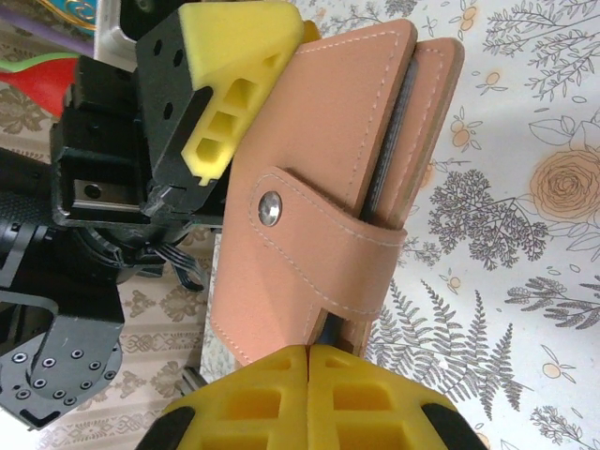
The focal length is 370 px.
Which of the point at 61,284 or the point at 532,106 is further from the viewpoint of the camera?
the point at 532,106

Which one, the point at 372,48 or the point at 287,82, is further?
the point at 287,82

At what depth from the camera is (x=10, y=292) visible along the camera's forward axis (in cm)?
18.1

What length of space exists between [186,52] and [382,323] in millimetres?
256

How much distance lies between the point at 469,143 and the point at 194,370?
614mm

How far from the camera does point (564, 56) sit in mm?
210

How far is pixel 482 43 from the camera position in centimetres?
25.3

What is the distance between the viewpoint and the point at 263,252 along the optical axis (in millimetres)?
108

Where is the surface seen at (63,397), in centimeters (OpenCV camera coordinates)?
(-13.8, 9.9, 20.8)

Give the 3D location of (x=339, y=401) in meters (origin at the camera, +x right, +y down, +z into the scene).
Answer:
(0.007, 0.034, 0.070)

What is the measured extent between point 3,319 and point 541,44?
1.184ft

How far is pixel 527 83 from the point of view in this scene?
0.741ft

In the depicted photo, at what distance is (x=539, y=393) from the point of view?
0.668 feet

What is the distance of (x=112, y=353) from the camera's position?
0.718ft

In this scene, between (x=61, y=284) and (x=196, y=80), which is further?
(x=61, y=284)

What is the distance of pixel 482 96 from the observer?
0.25 m

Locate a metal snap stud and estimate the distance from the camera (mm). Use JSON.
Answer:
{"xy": [270, 209], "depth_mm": 102}
